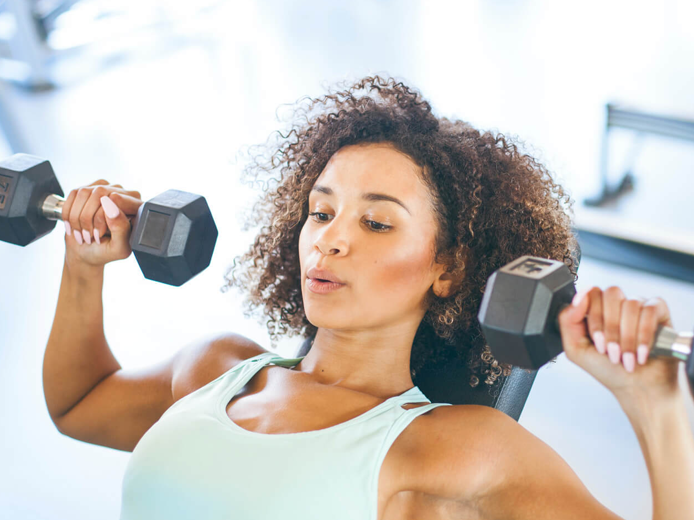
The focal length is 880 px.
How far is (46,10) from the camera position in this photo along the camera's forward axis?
4.39 metres

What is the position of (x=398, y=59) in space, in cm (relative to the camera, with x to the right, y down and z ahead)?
(27, -106, 461)

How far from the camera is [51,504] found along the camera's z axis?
208 cm

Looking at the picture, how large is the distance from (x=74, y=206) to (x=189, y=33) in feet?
13.5

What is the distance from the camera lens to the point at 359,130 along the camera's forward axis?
1.28 meters

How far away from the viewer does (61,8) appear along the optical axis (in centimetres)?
447

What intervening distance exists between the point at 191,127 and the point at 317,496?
10.5 ft

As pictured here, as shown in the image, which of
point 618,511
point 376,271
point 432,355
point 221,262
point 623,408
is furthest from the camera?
point 221,262

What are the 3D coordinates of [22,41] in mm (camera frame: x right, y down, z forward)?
(-1549, -1047, 4335)

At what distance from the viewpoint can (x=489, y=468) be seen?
3.40 feet

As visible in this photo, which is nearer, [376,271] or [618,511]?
[376,271]

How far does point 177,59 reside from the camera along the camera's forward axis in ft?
16.2

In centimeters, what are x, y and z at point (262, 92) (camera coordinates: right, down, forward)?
(-41, -82, 433)

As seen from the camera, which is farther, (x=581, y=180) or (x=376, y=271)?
(x=581, y=180)

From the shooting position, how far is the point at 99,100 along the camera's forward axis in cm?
439

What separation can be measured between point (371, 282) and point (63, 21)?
4.42m

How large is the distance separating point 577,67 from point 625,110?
173 cm

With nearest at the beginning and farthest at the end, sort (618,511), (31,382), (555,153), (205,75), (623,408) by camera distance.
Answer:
1. (623,408)
2. (618,511)
3. (31,382)
4. (555,153)
5. (205,75)

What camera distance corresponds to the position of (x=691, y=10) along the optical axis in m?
5.30

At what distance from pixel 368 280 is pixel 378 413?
17 centimetres

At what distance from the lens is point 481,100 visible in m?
4.14

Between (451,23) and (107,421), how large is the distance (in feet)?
13.8

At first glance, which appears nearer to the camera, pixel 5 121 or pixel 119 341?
pixel 119 341
